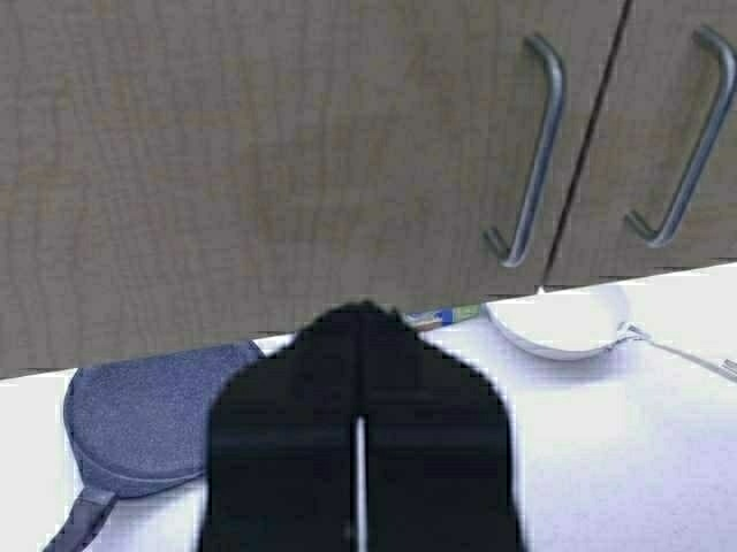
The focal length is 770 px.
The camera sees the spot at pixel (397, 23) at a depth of 281 millimeters.
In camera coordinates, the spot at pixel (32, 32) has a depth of 248 millimeters.
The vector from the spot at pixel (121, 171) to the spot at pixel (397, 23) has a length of 119 millimeters.
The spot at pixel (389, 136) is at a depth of 317 millimeters.
